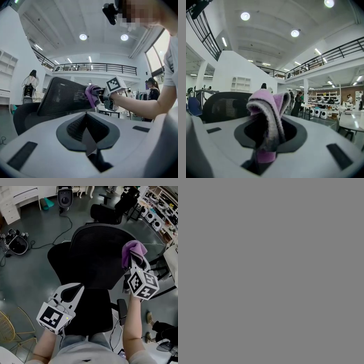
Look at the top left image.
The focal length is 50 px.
**Question:** is the cloth at (91,94) more distant from the lens than the surface at (129,68)
Yes or no?
**Answer:** no

**Question:** is the surface at (77,45) more distant from the lens than the surface at (65,59)
Yes or no?
**Answer:** no

**Question:** is the surface at (45,104) more distant from the lens than the surface at (68,55)
Yes or no?
**Answer:** no

**Question:** Can you tell how far the surface at (81,67) is from the camera? [m] Use a full sentence.
**Answer:** The distance between the lens and the surface at (81,67) is 4.23 meters.

**Question:** what is distance of the surface at (56,75) to the camera
[m] Use a full sentence.
**Answer:** The surface at (56,75) sits 4.33 meters from the camera.

**Question:** What's the length of the vector from the cloth at (91,94) to the surface at (129,68)? [m] Use a full sentence.
**Answer:** The Euclidean distance from the cloth at (91,94) to the surface at (129,68) measures 4.89 meters.

**Question:** Distance, the surface at (68,55) to the surface at (81,67)? [m] Use a full sentence.
**Answer:** The distance from the surface at (68,55) to the surface at (81,67) is 2.60 meters.

